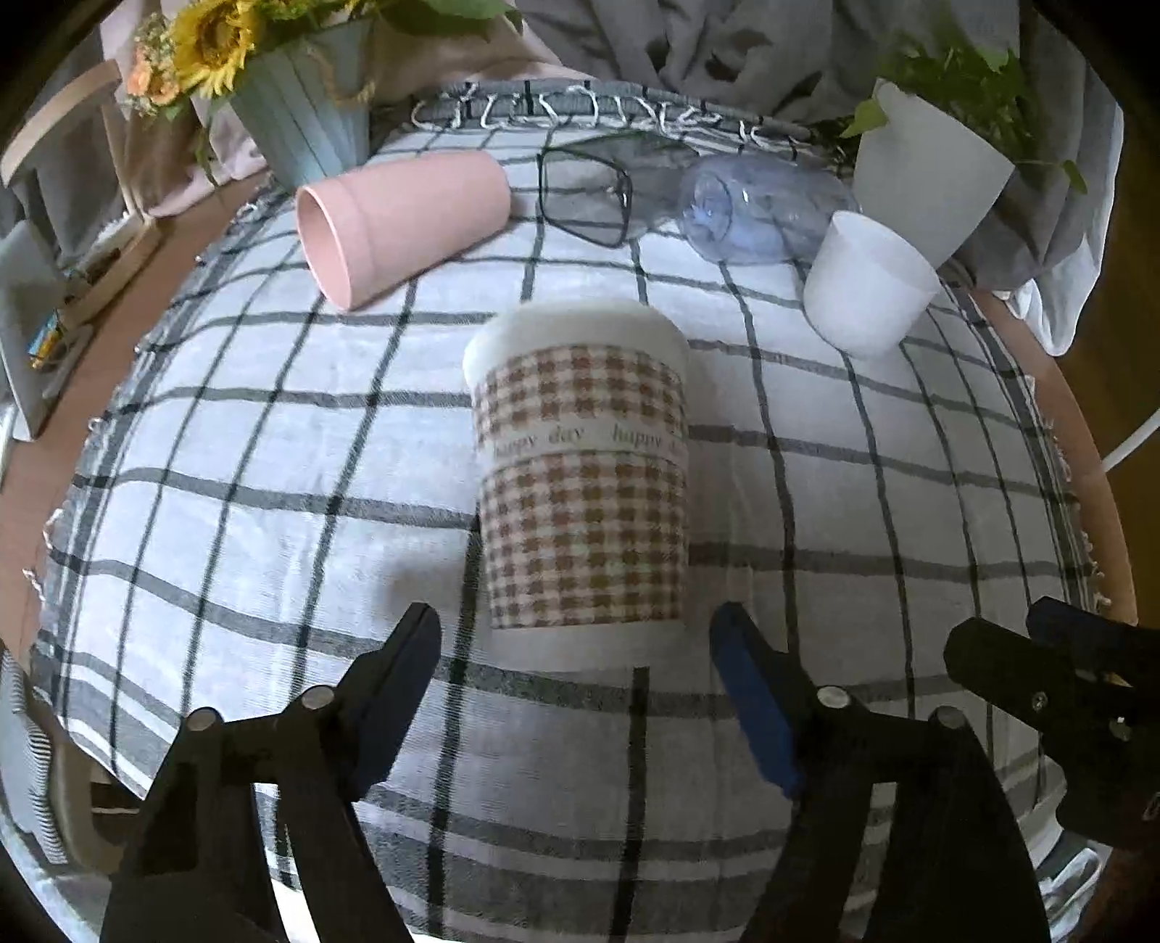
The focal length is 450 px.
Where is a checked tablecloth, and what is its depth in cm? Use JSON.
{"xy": [217, 450], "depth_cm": 16.3}
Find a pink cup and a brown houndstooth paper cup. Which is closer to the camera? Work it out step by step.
Pink cup: at (399, 218), depth: about 16.8 cm
Brown houndstooth paper cup: at (580, 478), depth: about 10.0 cm
Compare the depths: 10.0 < 16.8
Closer: brown houndstooth paper cup
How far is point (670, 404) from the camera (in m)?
0.11
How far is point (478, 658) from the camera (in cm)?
13.3
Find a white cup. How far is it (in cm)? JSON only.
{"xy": [866, 290], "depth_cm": 16.4}
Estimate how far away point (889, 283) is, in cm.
15.2
